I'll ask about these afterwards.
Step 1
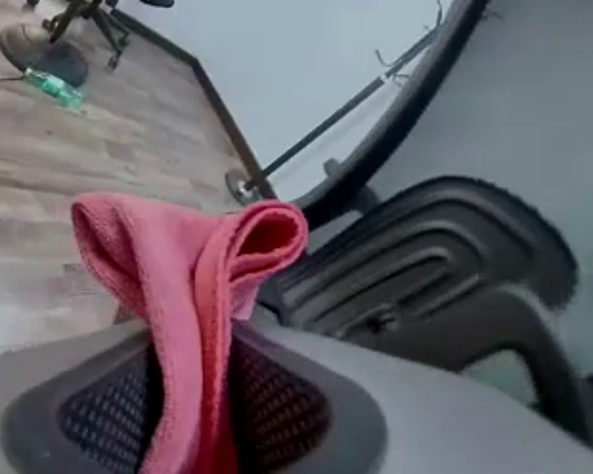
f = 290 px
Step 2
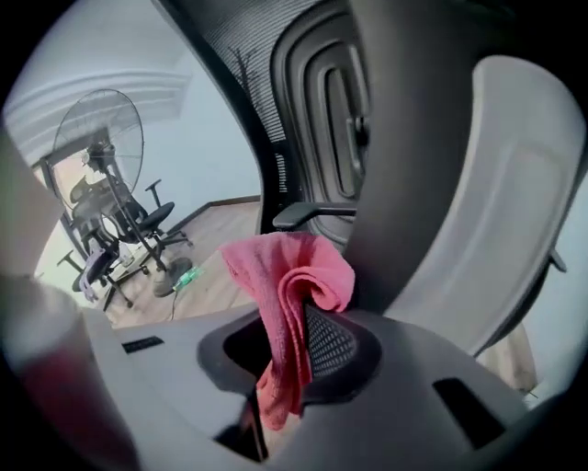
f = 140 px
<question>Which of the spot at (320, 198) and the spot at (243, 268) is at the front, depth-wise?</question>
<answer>the spot at (243, 268)</answer>
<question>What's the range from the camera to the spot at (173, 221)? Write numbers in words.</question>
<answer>sixty-six inches</answer>
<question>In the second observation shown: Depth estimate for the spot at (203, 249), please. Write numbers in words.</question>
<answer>forty-six inches</answer>
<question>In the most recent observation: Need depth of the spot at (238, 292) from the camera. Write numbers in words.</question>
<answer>twenty-nine inches</answer>
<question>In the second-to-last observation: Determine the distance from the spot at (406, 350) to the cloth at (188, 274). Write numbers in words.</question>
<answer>seven inches</answer>
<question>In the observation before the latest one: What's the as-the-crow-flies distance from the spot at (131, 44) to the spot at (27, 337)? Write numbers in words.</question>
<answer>seventy-five inches</answer>
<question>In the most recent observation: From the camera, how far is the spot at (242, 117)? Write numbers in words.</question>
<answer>five inches</answer>
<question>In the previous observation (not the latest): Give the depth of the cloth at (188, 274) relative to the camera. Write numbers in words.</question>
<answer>four inches</answer>
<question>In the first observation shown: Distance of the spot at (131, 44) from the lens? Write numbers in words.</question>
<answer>fifty-six inches</answer>
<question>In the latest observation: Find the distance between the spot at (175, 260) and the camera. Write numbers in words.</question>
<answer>forty-one inches</answer>
